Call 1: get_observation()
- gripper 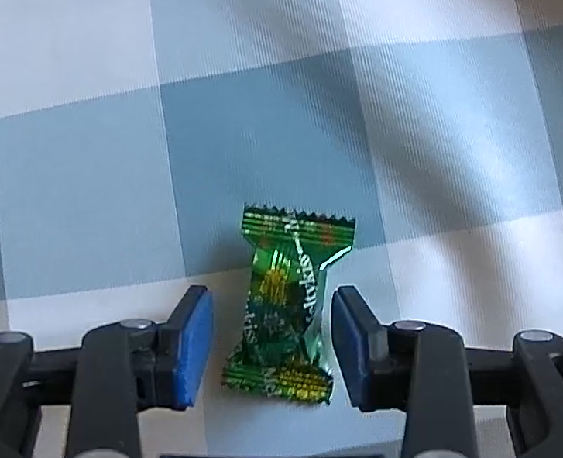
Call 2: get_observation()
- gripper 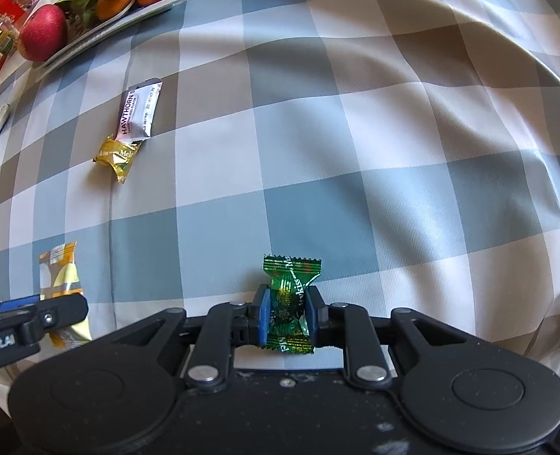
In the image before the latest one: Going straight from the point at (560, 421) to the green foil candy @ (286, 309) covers 10.7 cm.
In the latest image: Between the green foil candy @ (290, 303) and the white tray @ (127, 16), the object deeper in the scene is the white tray.
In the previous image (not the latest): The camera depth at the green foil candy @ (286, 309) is 16.5 cm.
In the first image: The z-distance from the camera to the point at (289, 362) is 16.7 cm.
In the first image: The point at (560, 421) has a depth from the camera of 6.4 cm.
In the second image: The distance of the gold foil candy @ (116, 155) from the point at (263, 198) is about 12.2 cm.
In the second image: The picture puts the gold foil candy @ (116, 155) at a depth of 19.1 cm.
